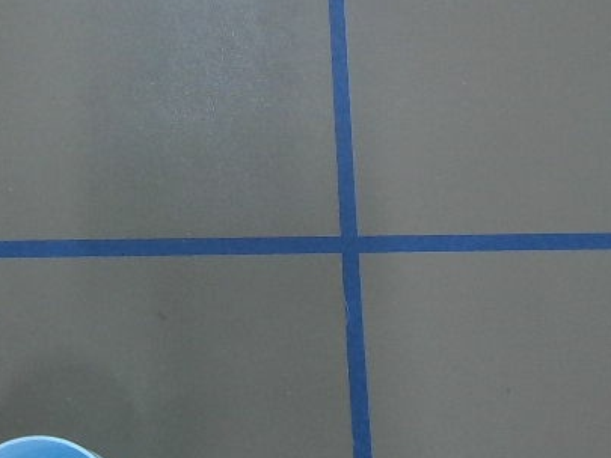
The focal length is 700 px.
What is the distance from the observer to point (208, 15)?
16.79 inches

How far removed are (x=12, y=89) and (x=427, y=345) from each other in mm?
284

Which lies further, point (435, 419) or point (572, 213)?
point (572, 213)

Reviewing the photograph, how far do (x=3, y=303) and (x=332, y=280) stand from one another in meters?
0.184

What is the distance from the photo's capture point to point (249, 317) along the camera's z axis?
15.33 inches

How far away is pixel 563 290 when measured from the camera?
1.356 feet

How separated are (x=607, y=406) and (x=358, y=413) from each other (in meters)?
0.139

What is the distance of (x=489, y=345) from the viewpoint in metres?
0.401

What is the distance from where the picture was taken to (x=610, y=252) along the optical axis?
1.383 ft

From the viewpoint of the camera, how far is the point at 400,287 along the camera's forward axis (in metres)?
0.403

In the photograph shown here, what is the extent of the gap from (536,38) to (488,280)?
161 mm

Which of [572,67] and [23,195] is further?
[572,67]

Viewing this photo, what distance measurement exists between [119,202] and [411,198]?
0.170 metres

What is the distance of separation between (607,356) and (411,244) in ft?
0.410

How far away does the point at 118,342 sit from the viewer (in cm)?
37.8

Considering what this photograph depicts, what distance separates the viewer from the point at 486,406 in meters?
0.394

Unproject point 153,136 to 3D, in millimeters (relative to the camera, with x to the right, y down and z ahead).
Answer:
(-90, -55, 406)

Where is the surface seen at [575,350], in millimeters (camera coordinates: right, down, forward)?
(151, 68, 406)

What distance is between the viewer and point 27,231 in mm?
386

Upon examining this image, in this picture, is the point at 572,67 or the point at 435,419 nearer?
the point at 435,419

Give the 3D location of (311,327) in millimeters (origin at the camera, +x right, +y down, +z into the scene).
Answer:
(3, 55, 392)
